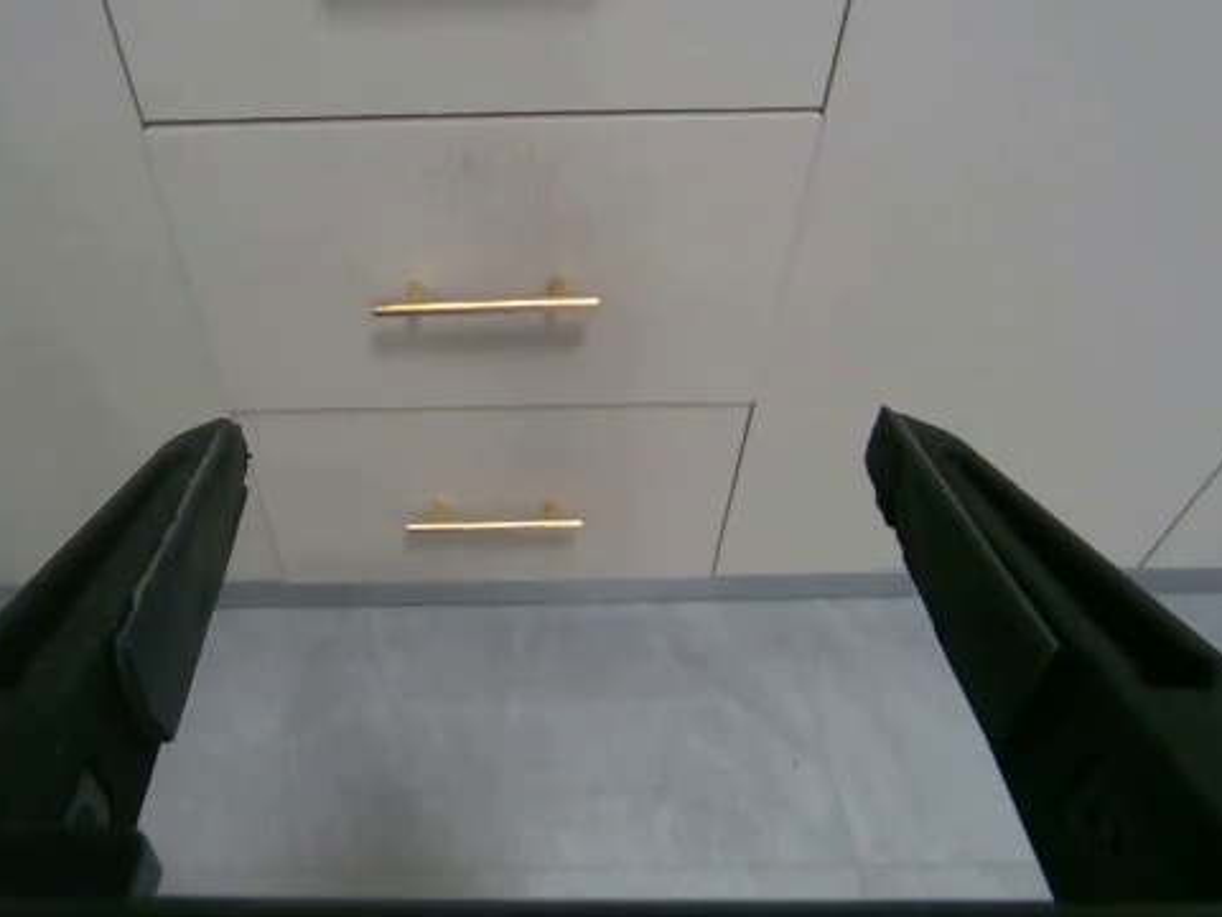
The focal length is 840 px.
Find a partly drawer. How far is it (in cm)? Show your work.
Pixel: (253, 59)
Edge pixels: (128, 61), (831, 61)
Span in pixels = 831 - 128 = 703 px
True span ≈ 40.9 cm
Distance from the camera = focal length · true span / span in pixels = 840 · 40.9 / 703 = 48.9 cm
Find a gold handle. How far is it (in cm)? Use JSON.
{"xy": [558, 301], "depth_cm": 59.0}
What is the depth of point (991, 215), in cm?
56.5
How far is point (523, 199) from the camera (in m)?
0.55
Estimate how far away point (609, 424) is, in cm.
69.9
